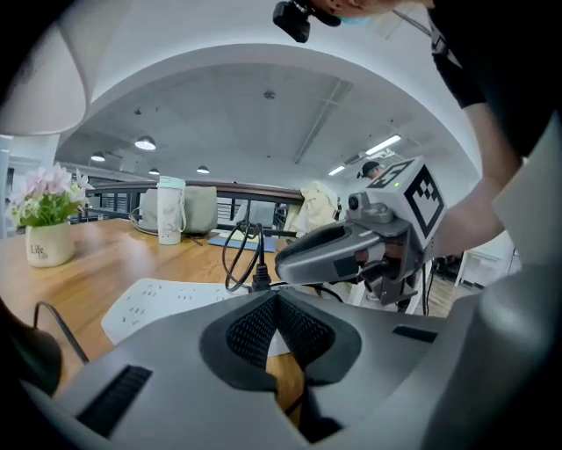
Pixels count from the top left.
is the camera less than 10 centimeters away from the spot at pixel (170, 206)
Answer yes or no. no
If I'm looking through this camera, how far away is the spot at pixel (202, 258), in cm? approx. 27.8 centimeters
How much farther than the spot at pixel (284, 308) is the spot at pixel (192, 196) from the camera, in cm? approx. 33.1 centimeters
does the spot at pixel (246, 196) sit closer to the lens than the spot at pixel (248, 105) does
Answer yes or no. yes
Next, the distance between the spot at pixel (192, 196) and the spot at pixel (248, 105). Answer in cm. approx. 328.0 centimeters
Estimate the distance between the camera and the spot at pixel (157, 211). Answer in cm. approx. 29.7 centimeters
